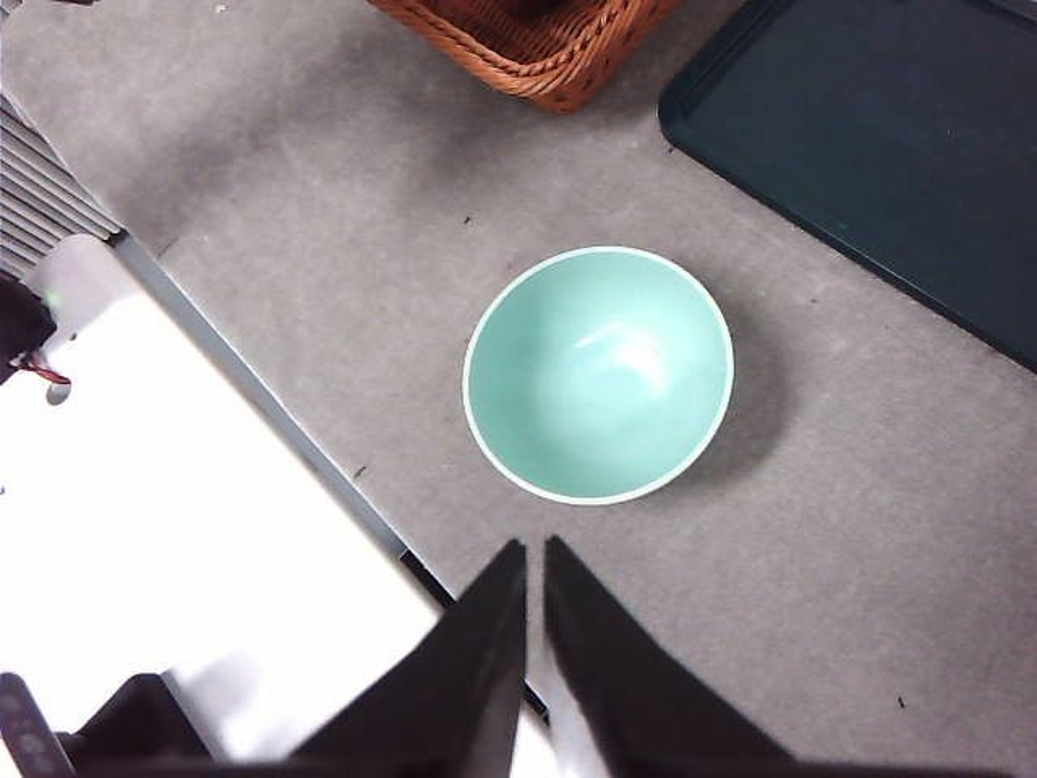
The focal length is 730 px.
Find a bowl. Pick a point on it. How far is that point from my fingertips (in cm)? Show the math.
Where the fingertips would meet: pixel (537, 562), depth ≈ 12.3 cm
Bowl: pixel (598, 373), depth ≈ 37.7 cm
Forward = object depth - fingertip depth = 37.7 - 12.3 = 25.4 cm
Right of the fingertips ≈ 3.4 cm
Down from the fingertips ≈ -3.7 cm
Straight-line distance = sqrt(forward^2 + right^2 + down^2) = sqrt(25.4^2 + 3.4^2 + (-3.7)^2) = 25.9 cm
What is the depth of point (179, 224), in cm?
49.1
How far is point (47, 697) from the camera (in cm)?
40.1
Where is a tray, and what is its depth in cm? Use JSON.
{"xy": [891, 132], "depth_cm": 37.1}
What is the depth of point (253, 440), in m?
0.421
